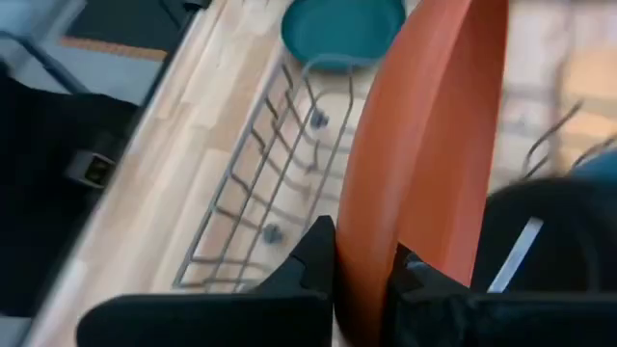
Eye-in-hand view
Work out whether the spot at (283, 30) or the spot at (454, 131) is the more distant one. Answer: The spot at (283, 30)
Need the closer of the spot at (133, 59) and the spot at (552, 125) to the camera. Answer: The spot at (552, 125)
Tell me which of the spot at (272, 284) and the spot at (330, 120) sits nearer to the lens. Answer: The spot at (272, 284)
